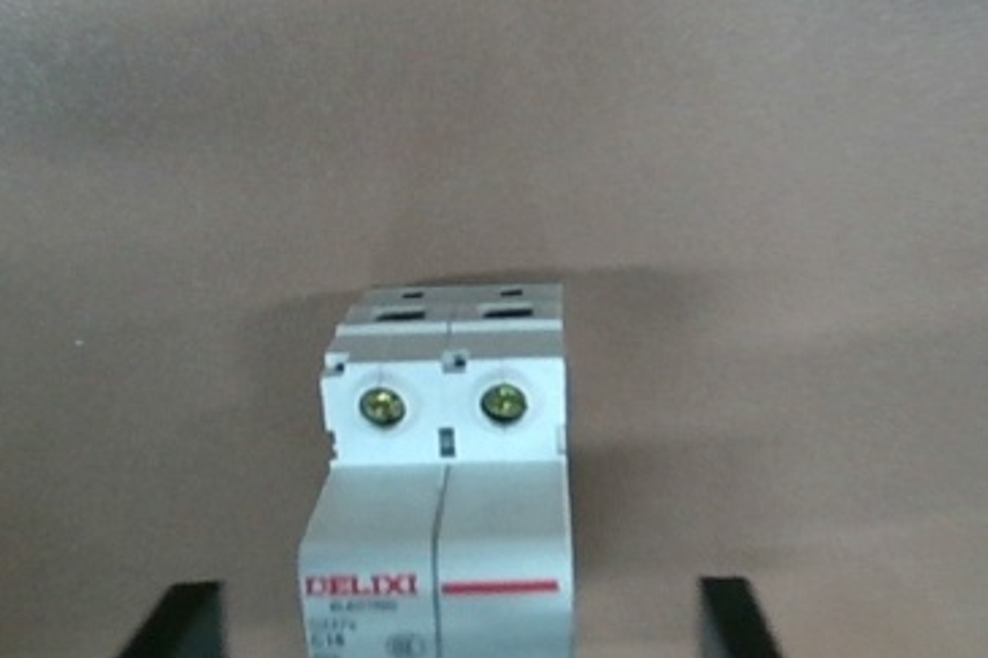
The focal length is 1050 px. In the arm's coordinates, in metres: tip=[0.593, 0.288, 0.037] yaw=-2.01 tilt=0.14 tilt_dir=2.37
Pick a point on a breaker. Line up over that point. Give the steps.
Breaker: pixel (442, 569)
Going straight down, the gripper lands at: (459, 618)
Offset right in the image: about 0.001 m
Offset up in the image: about 0.024 m
Image right, in the arm's axes = (cos(yaw), sin(yaw)) = (cos(-2.01), sin(-2.01)) = (-0.425, -0.905)
Image up, in the arm's axes = (-sin(yaw), cos(yaw)) = (0.905, -0.425)
Move = offset right * image right + offset up * image up = 0.001 * (-0.425, -0.905) + 0.024 * (0.905, -0.425) = (0.021, -0.011) m
Goal = tip + move = (0.593, 0.288) + (0.021, -0.011) = (0.614, 0.277) m
Length of the move = sqrt(0.021^2 + (-0.011)^2) = 0.024 m
Lined up before moving (within 0.02 m)? 0.024 >= 0.02, so no
